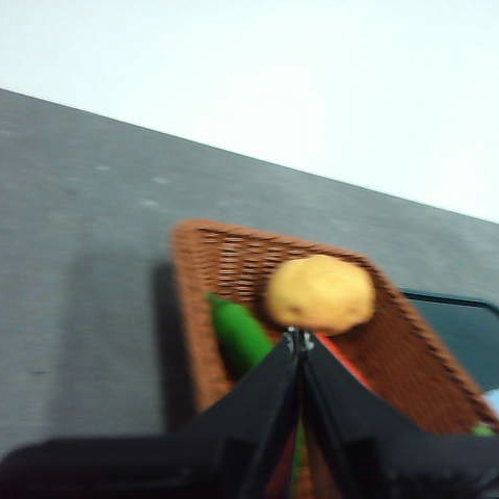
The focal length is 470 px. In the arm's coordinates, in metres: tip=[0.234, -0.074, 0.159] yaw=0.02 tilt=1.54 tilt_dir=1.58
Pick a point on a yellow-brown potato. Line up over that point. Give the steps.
Yellow-brown potato: at (320, 294)
Going straight down, the gripper lands: below the picture
Error right in the picture ≈ 0.047 m
Error up in the picture ≈ 0.211 m
Picture right, in the arm's axes = (cos(yaw), sin(yaw)) = (cos(0.02), sin(0.02)) = (1.000, 0.020)
Picture up, in the arm's axes = (-sin(yaw), cos(yaw)) = (-0.020, 1.000)
Move = error right × picture right + error up × picture up = 0.047 × (1.000, 0.020) + 0.211 × (-0.020, 1.000) = (0.043, 0.212) m
Goal = tip + move = (0.234, -0.074) + (0.043, 0.212) = (0.277, 0.138) m
Length of the move = √(0.043² + 0.212²) = 0.216 m
Lined up already (within 0.02 m)? 0.216 ≥ 0.02, so no
